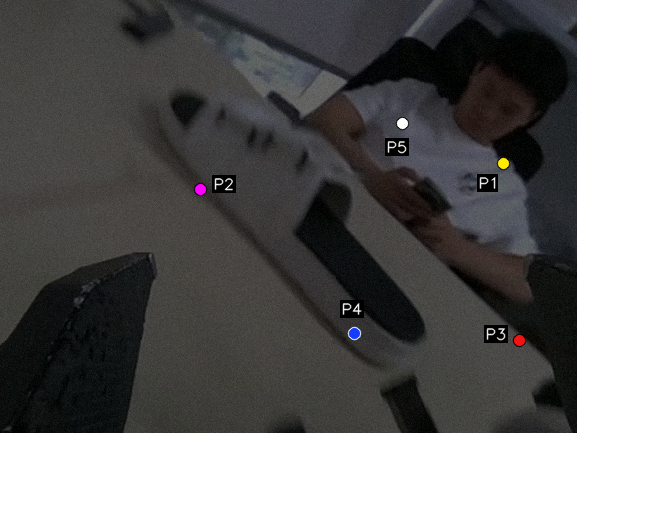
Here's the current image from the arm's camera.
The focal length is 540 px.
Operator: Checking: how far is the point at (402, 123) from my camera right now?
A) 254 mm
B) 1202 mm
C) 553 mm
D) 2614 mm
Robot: B
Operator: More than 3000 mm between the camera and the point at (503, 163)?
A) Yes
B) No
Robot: B
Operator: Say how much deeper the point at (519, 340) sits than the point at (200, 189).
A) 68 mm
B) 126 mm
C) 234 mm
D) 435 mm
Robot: C
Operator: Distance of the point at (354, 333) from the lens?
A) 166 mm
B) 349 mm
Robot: B
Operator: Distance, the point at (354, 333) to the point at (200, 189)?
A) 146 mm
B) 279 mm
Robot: A
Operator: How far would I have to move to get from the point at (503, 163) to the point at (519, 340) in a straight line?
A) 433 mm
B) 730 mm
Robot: B
